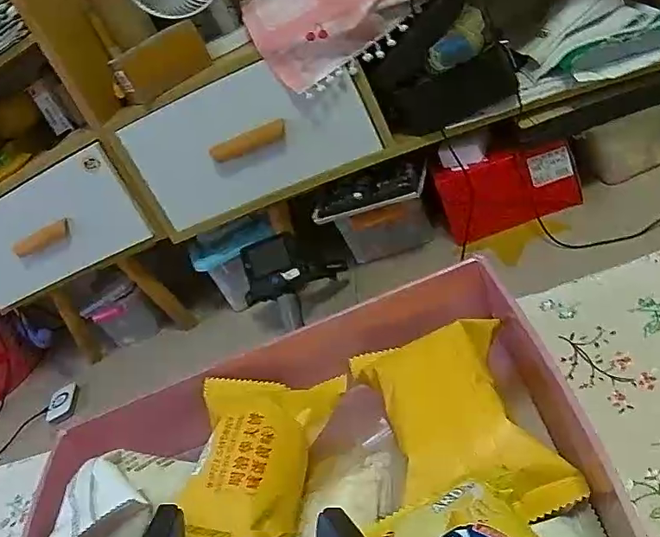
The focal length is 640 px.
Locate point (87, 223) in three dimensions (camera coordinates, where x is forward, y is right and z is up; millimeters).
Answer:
(1011, -397, 82)

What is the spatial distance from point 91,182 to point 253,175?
261mm

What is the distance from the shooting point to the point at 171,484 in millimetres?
265

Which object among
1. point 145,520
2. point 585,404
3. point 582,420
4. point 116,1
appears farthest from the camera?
point 116,1

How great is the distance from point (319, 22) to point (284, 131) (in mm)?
172

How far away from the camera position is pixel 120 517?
0.243 meters

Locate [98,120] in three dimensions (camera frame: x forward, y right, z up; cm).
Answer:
(93.6, -34.9, 23.8)

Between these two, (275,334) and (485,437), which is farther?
(275,334)

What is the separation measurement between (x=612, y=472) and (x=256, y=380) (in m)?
0.190

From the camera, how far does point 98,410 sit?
1056mm

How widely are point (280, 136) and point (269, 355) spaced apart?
0.673 meters

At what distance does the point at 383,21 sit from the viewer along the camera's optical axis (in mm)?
856

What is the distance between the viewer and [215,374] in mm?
320

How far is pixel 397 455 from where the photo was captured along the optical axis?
0.805 ft

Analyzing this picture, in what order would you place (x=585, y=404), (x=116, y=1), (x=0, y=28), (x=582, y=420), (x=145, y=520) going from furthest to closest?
1. (x=116, y=1)
2. (x=0, y=28)
3. (x=585, y=404)
4. (x=145, y=520)
5. (x=582, y=420)

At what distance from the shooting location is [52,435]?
104.1 cm

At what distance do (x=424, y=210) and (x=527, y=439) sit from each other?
0.889 meters

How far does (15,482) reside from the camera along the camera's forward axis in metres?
0.388

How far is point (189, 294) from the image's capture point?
1187mm

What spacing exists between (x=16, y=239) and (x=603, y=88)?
0.984m

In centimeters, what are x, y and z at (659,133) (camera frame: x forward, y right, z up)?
(95.9, 55.1, 24.0)

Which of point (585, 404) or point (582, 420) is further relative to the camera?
point (585, 404)
